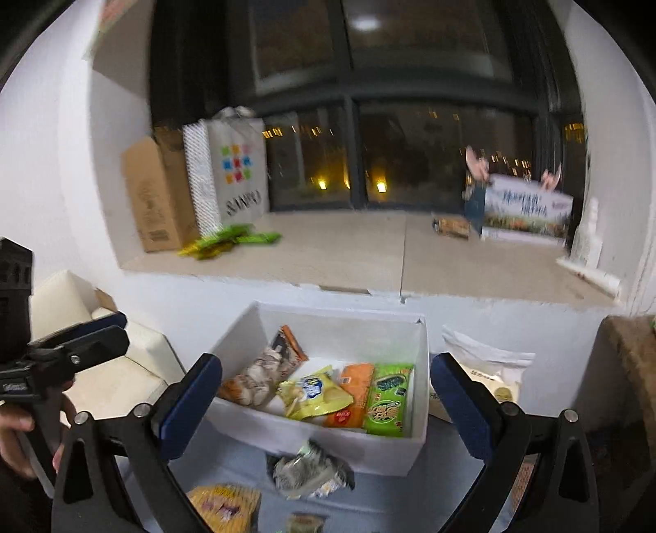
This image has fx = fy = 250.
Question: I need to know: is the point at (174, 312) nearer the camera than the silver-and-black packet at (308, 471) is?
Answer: no

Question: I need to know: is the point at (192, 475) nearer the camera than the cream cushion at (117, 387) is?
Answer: yes

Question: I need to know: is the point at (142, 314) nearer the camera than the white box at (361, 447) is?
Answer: no

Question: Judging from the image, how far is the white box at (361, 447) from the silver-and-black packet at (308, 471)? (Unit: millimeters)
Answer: 68 mm

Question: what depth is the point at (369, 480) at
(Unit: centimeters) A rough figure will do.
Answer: 24 cm

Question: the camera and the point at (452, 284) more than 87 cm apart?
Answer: no

